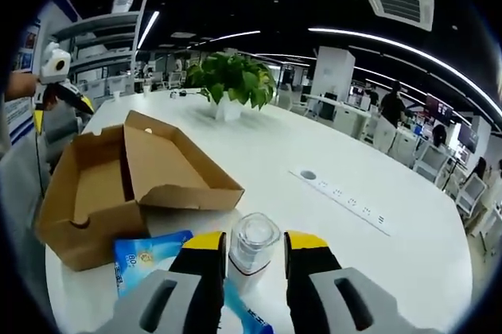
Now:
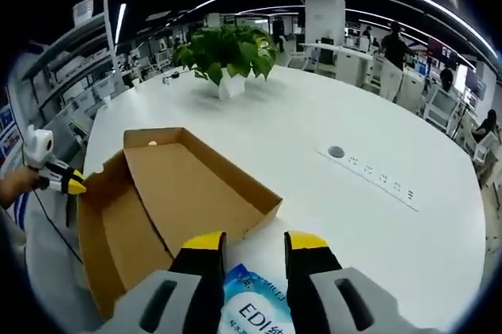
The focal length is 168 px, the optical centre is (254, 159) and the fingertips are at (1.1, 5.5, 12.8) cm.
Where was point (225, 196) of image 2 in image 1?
[194, 180]
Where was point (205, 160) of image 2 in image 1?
[187, 155]
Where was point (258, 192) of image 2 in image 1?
[223, 180]
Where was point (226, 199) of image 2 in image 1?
[194, 181]
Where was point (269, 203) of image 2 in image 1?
[229, 190]
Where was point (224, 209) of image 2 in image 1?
[190, 187]
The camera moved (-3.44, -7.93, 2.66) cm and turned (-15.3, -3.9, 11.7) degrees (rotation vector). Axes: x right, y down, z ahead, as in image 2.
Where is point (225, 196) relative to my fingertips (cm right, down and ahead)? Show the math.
Same point in image 1: (194, 180)
Lens distortion: small
Corrected for the turn = (194, 180) rotated by (15.3, 3.9, -11.7) degrees = (208, 146)
Parallax in y = 146 − 196 = -50 px
Pixels from centre = 146 − 159 = -13 px
Depth = (focal length × move down − pixels from centre × move ahead) / parallax = (168 × (-7.93) − (-13) × 2.66) / (-50) = (-1332.24 − (-34.58)) / (-50) = -1297.66 / (-50) = 26.0 cm
Right of the camera ≈ -4.7 cm
Down from the camera ≈ 6.0 cm
Offset = (right, down, depth) − fingertips = (-4.7, 6.0, 26.0) − (1.1, 5.5, 12.8) = (-5.8, 0.5, 13.2) cm
Between the fingers? no
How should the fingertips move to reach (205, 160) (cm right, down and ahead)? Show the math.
Same point in image 1: (187, 155)
Lens distortion: small
Corrected for the turn = (187, 155) rotated by (15.3, 3.9, -11.7) degrees = (194, 123)
Parallax in y = 123 − 160 = -37 px
Pixels from centre = 123 − 159 = -36 px
Depth = (focal length × move down − pixels from centre × move ahead) / parallax = (168 × (-7.93) − (-36) × 2.66) / (-37) = (-1332.24 − (-95.76)) / (-37) = -1236.48 / (-37) = 33.4 cm
Right of the camera ≈ -10.1 cm
Down from the camera ≈ 0.2 cm
Offset = (right, down, depth) − fingertips = (-10.1, 0.2, 33.4) − (1.1, 5.5, 12.8) = (-11.2, -5.3, 20.6) cm
Between the fingers? no
